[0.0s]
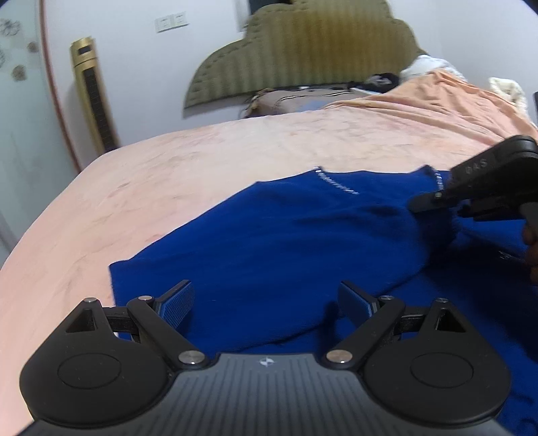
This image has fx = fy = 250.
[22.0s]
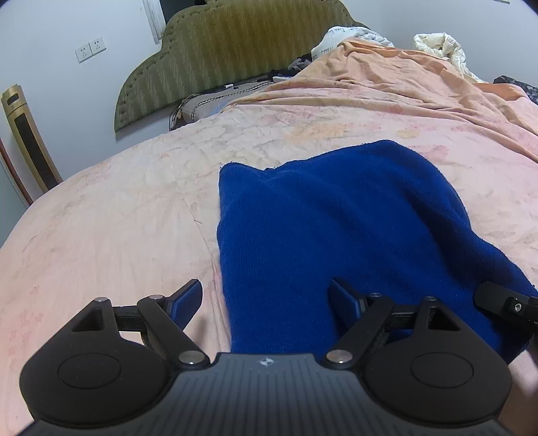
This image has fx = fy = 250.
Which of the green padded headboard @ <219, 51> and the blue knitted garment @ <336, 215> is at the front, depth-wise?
the blue knitted garment

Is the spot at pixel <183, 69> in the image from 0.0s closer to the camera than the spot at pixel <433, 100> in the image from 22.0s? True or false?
false

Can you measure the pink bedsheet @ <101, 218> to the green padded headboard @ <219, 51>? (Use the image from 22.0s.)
~51 in

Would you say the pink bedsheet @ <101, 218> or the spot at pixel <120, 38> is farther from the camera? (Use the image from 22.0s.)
the spot at pixel <120, 38>

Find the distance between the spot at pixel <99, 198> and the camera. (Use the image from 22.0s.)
~16 in

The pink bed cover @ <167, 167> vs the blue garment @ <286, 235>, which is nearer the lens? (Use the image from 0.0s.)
the blue garment

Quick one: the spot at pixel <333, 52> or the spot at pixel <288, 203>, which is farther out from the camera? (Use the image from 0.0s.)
the spot at pixel <333, 52>

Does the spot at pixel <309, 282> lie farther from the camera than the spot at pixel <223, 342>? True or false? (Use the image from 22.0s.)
false

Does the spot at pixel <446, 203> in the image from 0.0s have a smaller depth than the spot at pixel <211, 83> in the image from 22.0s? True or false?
true

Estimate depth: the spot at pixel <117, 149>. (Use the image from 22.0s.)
~49 in

